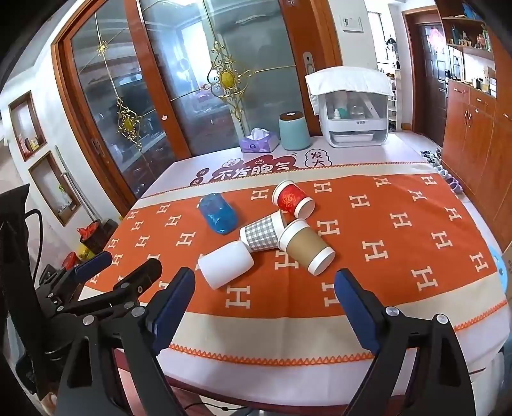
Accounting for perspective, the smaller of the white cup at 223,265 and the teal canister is the white cup.
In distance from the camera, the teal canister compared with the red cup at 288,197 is farther.
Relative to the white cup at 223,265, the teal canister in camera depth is farther.
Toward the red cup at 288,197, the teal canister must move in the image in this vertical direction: down.
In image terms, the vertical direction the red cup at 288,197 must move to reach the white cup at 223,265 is down.
